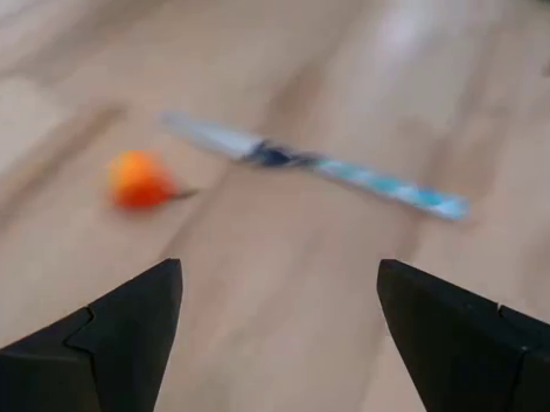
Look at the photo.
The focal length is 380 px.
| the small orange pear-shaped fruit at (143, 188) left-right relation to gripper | left |
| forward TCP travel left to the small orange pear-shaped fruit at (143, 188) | 9 centimeters |
